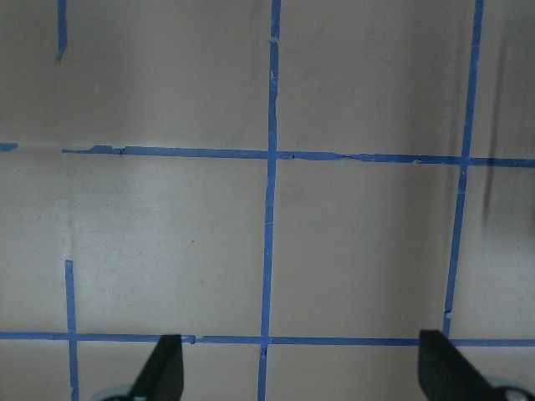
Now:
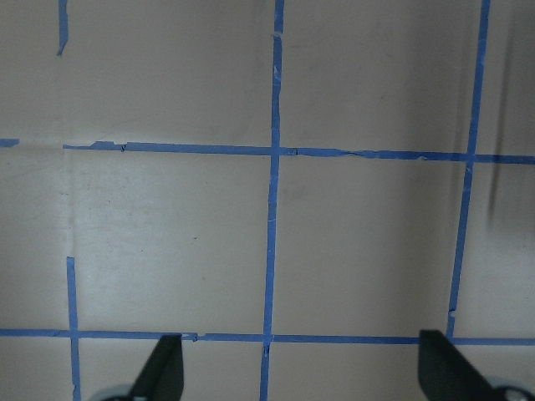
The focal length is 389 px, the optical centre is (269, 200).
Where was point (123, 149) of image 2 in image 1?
[121, 153]
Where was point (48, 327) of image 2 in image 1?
[46, 330]
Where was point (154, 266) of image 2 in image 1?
[152, 269]
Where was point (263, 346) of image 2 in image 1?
[261, 348]
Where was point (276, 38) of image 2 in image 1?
[272, 43]
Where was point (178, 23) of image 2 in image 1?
[176, 29]
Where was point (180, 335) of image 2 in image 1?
[179, 336]
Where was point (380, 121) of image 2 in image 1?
[376, 125]
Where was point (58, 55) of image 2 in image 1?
[57, 61]
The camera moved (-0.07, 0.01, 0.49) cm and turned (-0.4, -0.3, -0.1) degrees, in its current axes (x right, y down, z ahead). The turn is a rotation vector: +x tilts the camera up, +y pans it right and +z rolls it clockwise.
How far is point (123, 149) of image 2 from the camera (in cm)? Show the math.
In image 1: (121, 153)
Lens distortion: small
Without the rotation = (121, 153) rotated by (0.4, 0.3, 0.1) degrees = (123, 150)
Shift in y = 150 - 149 = 1 px, too small to triangulate
Estimated depth ≈ 46.1 cm
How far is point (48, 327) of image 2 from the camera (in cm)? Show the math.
In image 1: (46, 330)
Lens distortion: small
Without the rotation = (46, 330) rotated by (0.4, 0.3, 0.1) degrees = (49, 326)
Shift in x = 49 - 48 = 1 px, too small to triangulate
Estimated depth ≈ 49.3 cm
